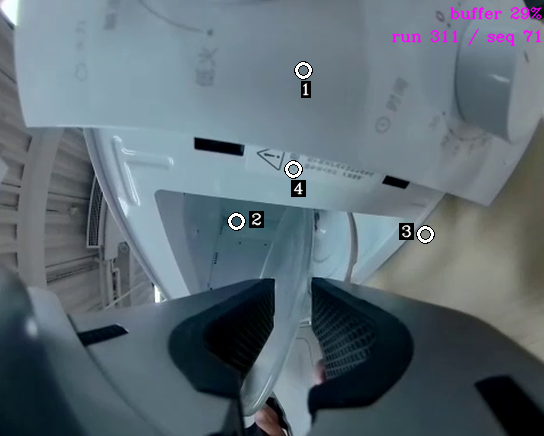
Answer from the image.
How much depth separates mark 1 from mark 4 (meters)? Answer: Depth difference is 0.042 m.
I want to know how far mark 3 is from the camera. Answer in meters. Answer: About 0.137 m from the camera.
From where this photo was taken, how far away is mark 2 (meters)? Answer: Roughly 0.460 m from the viewpoint.
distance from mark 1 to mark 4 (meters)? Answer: Roughly 0.045 m in a straight line.
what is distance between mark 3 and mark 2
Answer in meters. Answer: I get 0.408 m.
